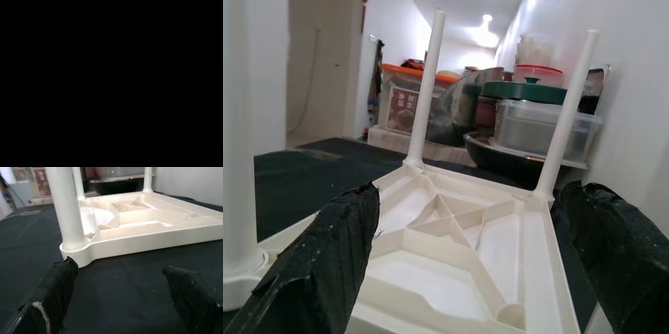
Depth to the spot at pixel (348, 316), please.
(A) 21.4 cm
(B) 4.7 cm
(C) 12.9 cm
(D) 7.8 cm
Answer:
(D)
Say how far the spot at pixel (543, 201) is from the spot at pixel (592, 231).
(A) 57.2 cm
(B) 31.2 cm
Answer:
(A)
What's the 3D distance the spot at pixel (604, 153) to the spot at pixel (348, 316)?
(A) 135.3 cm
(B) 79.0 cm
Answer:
(B)
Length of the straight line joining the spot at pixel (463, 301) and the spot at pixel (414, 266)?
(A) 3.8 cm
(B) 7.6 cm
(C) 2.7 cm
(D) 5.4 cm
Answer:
(B)
